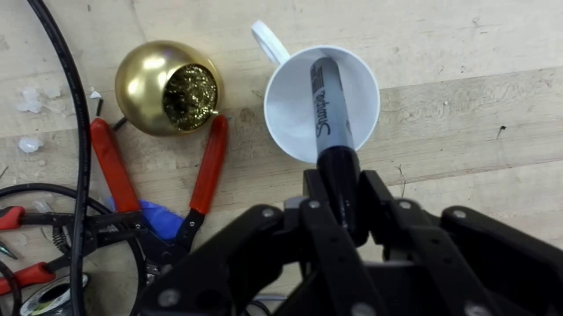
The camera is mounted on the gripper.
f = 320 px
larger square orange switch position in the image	Not visible
black cap (x, y)	column 338, row 168
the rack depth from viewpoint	Rack not visible
the marker z distance from camera	18.1 cm
